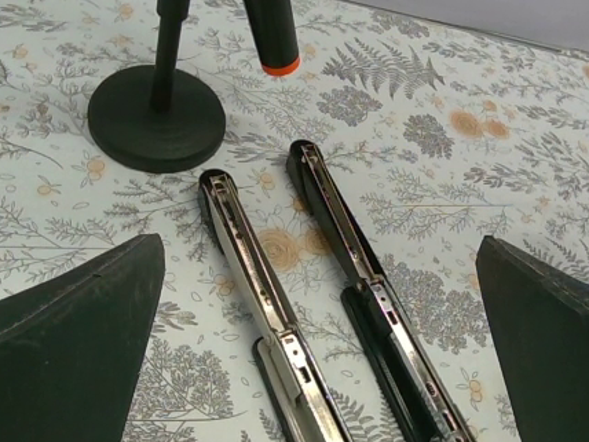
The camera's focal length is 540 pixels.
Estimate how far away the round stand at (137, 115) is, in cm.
43.4
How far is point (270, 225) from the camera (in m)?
0.444
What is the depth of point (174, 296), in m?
0.383
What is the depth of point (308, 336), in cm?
39.6
